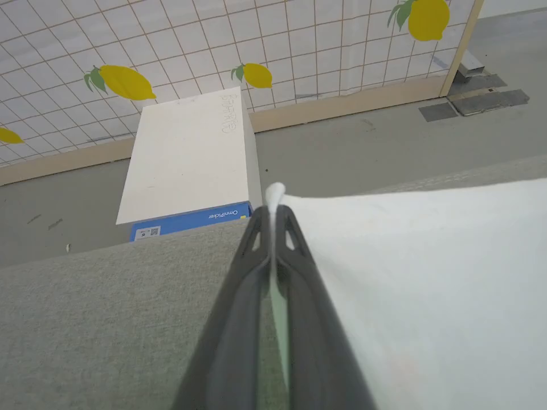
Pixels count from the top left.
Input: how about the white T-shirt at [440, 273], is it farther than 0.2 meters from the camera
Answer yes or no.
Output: No.
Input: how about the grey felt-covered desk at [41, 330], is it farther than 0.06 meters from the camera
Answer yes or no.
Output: Yes.
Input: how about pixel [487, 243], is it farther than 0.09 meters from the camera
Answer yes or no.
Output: Yes.
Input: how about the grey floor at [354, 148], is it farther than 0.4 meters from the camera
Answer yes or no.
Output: Yes.
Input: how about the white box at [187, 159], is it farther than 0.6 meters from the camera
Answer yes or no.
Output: No.
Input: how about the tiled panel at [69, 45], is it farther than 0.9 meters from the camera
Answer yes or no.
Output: No.
